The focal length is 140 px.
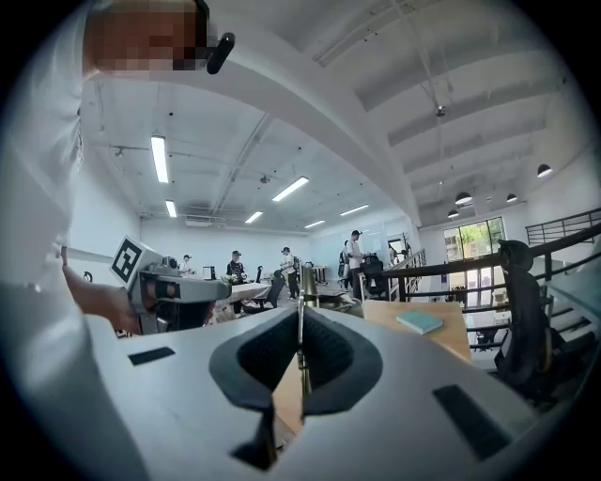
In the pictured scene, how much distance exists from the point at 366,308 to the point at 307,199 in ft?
16.58

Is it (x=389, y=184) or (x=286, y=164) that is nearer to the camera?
(x=389, y=184)

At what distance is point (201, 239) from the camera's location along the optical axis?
15.950 feet

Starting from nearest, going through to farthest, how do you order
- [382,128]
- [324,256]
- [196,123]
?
[196,123], [382,128], [324,256]

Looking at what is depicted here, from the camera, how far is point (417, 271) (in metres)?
1.01

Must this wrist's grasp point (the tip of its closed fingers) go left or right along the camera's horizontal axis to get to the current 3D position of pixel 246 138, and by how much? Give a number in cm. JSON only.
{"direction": "left", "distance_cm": 99.3}

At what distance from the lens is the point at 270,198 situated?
5114mm

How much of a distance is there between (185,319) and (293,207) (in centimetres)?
615.8

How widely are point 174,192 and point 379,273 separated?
5.72 meters

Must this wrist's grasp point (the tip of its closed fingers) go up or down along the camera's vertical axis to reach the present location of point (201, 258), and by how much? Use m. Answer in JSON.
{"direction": "down", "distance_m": 0.682}

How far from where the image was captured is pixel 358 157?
1279mm

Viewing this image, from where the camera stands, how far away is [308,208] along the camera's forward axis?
21.291 ft

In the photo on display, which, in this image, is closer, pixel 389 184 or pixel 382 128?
pixel 389 184

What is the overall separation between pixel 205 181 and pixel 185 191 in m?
0.82

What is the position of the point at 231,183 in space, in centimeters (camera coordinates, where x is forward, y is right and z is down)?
(350.5, -186.2, -151.8)

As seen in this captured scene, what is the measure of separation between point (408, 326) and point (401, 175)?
187.14 inches

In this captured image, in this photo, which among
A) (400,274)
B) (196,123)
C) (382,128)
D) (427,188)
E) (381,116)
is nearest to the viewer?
(400,274)

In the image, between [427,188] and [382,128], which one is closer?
[382,128]

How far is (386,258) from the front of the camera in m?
5.09

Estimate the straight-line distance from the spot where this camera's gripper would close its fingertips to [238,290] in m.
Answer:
2.66

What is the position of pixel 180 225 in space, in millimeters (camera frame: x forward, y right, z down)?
(4467, -4533, -512)

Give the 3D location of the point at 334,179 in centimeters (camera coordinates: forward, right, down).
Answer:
(437.9, 114.0, -194.9)

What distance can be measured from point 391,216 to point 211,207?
7.08 metres

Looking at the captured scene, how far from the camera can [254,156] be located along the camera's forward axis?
2902 mm

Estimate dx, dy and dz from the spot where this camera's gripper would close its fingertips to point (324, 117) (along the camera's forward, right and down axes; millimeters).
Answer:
(718, 182, -921)

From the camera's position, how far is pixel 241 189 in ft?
13.68

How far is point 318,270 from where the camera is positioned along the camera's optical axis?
6.76 m
